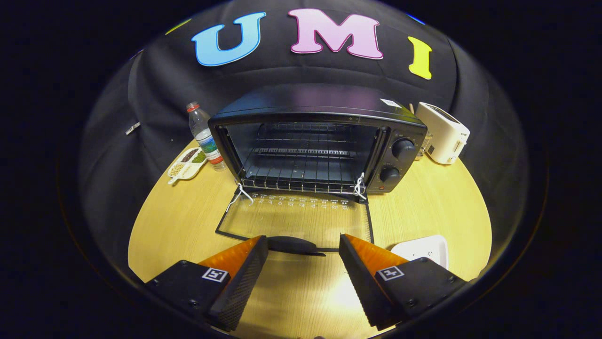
The distance between the lens and the white dish seen at (423,250) is 19.9 cm.
Checking the divided snack tray seen at (187,164) against the round wooden table seen at (423,207), the farther from the camera turns out to be the divided snack tray.
The distance between the lens and pixel (335,116) is 17.5 cm.
Measured from the camera, pixel (229,139) is 22.8 cm away.
Measured from the camera, pixel (421,144) is 18.8 cm away.
As the crow flies, the divided snack tray seen at (187,164) to the round wooden table seen at (423,207) is 69.4 cm.
